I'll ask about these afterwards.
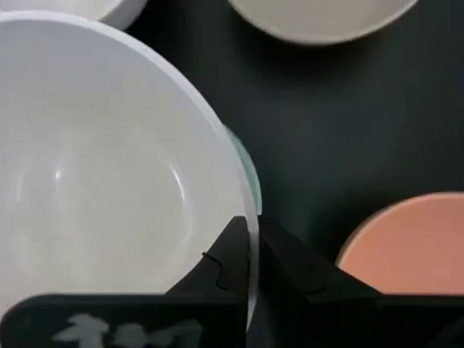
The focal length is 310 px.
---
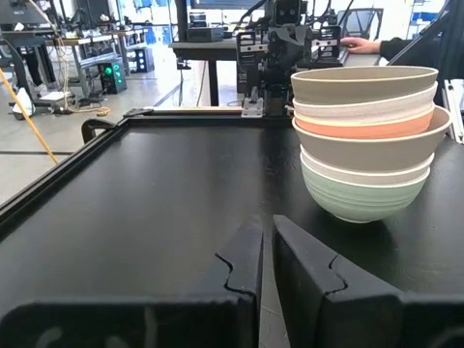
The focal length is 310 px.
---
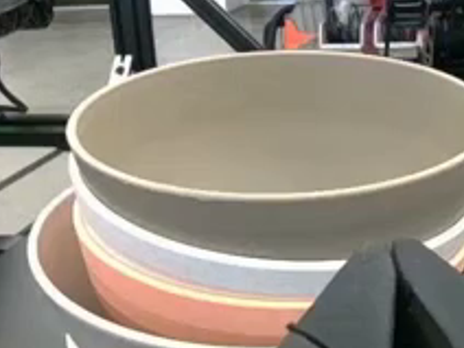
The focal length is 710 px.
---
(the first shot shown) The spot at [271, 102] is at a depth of 12 in.
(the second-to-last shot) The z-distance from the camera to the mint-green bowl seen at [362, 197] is 13 in.
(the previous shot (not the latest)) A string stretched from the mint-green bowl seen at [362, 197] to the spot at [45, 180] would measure 18 in.
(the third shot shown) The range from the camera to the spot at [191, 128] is 12 in.
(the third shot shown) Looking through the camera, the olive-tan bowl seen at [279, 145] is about 12 in away.
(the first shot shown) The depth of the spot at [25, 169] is 6 in.
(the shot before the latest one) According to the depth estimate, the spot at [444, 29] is 24 in from the camera.
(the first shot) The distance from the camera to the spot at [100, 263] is 6 in.
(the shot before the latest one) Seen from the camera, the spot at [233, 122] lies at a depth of 30 in.
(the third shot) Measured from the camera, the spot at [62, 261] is 10 in away.
